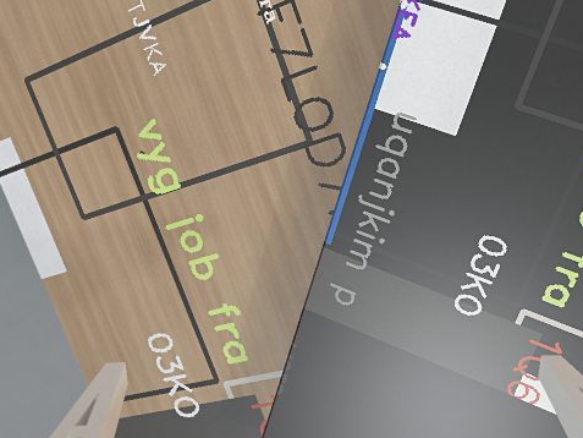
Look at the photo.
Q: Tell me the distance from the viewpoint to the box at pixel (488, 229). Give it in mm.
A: approximately 206 mm
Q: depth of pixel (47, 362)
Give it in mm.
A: approximately 1177 mm
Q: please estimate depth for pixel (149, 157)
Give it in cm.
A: approximately 26.1 cm
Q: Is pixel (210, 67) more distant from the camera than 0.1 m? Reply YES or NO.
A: YES
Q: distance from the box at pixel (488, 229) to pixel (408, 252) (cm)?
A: approximately 2.4 cm
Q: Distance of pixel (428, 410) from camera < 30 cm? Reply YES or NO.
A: YES
